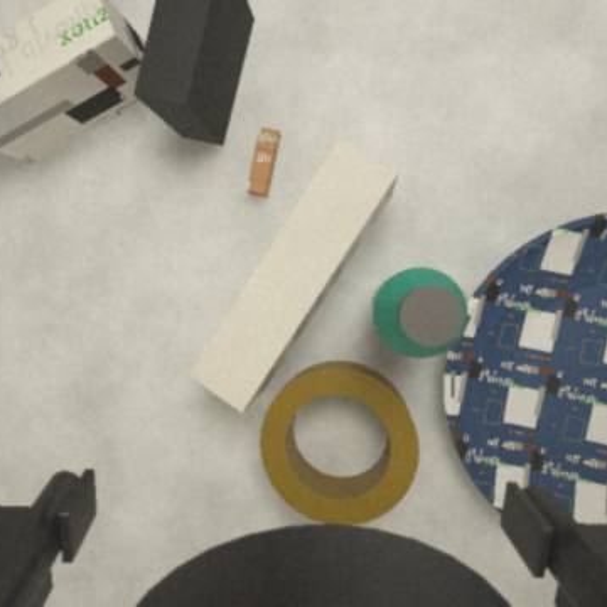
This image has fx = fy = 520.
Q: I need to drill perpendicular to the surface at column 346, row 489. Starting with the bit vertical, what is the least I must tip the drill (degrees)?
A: about 89°
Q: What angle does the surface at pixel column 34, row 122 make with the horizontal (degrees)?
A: about 90°
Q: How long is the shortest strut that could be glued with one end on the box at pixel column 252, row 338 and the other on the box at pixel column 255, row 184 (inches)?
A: about 1.6 inches
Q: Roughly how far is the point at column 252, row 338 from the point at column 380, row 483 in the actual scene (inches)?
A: about 5.5 inches
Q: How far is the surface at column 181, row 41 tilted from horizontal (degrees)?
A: about 0°
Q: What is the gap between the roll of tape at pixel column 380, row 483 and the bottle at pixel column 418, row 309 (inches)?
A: about 1.1 inches
